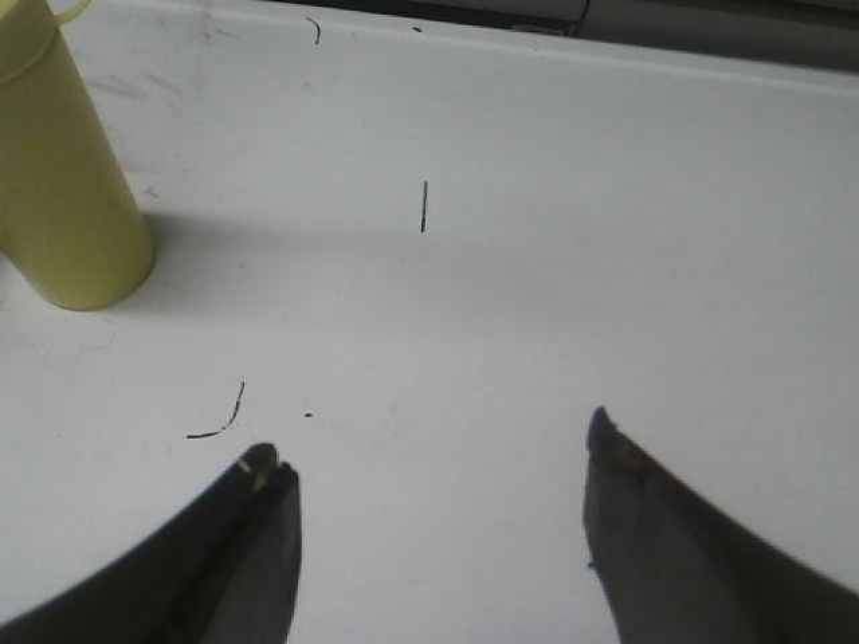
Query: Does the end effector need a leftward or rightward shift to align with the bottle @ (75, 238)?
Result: Left
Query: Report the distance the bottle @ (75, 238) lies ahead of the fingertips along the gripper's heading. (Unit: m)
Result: 0.187 m
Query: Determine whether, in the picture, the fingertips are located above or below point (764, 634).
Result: Above
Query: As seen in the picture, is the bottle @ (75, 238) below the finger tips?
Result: No
